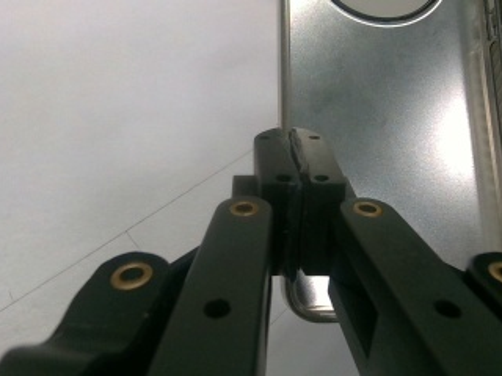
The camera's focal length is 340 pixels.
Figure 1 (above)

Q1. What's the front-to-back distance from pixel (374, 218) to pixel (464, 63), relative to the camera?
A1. approx. 2.4 inches

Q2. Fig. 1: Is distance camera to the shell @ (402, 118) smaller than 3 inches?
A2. no

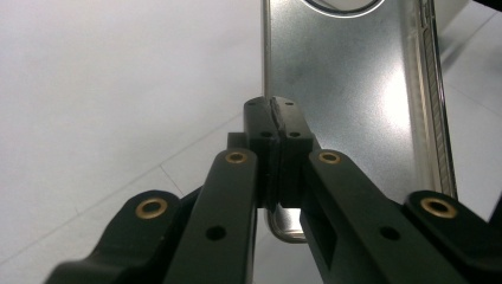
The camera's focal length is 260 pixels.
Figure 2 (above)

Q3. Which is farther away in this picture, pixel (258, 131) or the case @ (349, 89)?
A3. the case @ (349, 89)

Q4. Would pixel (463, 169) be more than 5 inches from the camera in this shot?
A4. yes

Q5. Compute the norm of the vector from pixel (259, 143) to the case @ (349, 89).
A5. approx. 3.2 inches

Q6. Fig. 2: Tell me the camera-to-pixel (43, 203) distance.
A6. approx. 6.8 inches

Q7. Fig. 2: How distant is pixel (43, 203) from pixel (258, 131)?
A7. approx. 6.8 inches

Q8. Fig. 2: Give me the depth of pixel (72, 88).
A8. approx. 9.1 inches

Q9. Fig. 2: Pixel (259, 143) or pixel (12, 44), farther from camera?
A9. pixel (12, 44)

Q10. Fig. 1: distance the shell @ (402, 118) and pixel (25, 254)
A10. approx. 7.8 inches

